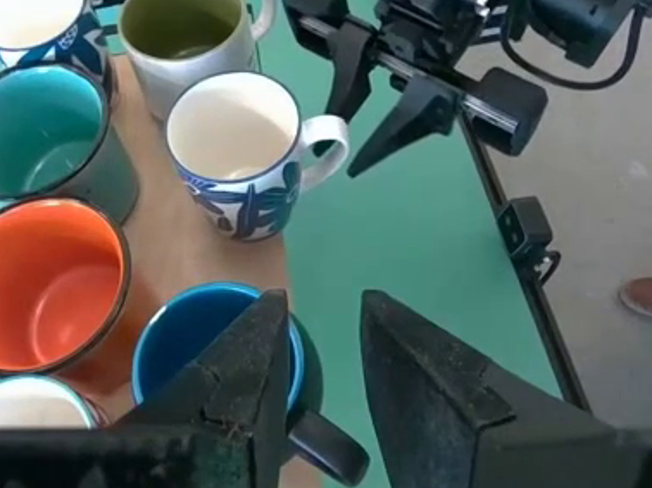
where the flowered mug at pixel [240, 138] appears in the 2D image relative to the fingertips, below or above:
above
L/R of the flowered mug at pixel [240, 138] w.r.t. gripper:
left
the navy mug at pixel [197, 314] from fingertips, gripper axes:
left: 5.3 cm, then down: 10.2 cm, then forward: 17.6 cm
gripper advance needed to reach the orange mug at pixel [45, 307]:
25.3 cm
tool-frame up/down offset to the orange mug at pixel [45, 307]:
down: 14.2 cm
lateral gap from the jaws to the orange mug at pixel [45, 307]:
left: 17.4 cm
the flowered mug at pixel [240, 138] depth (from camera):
34.8 cm
